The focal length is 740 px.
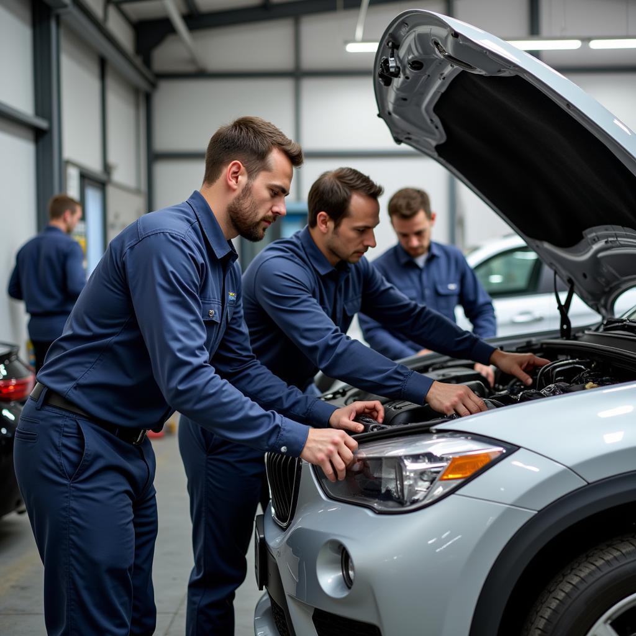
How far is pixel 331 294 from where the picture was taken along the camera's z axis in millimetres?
2742

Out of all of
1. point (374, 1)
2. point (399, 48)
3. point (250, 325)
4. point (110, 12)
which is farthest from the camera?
point (374, 1)

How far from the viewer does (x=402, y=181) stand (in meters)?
12.6

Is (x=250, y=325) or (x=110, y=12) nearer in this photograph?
(x=250, y=325)

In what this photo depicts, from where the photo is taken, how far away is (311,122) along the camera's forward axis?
12703mm

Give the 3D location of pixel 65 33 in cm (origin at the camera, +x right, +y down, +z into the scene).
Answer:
(-305, -344, 892)

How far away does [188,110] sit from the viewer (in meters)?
12.7

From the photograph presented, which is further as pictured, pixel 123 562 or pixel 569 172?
pixel 569 172

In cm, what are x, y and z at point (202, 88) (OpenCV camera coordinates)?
(-199, -393, 1266)

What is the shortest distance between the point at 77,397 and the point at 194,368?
1.05 feet

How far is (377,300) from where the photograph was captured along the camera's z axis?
9.71 ft

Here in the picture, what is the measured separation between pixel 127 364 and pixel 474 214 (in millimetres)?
11429

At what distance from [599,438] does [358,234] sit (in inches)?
49.3

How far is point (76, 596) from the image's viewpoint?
5.62ft

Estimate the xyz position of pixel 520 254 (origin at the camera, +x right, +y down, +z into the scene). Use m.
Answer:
(1.67, -0.52, 6.08)

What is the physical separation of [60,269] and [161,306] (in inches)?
169

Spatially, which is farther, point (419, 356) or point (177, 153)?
point (177, 153)

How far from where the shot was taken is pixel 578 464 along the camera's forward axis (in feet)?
4.98

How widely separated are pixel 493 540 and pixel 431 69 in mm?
1389

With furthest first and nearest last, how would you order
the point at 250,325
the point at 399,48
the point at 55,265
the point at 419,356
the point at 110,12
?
the point at 110,12, the point at 55,265, the point at 419,356, the point at 250,325, the point at 399,48

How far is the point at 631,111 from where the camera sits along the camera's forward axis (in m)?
12.4

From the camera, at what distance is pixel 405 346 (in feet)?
12.4

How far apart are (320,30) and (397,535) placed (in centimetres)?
1223
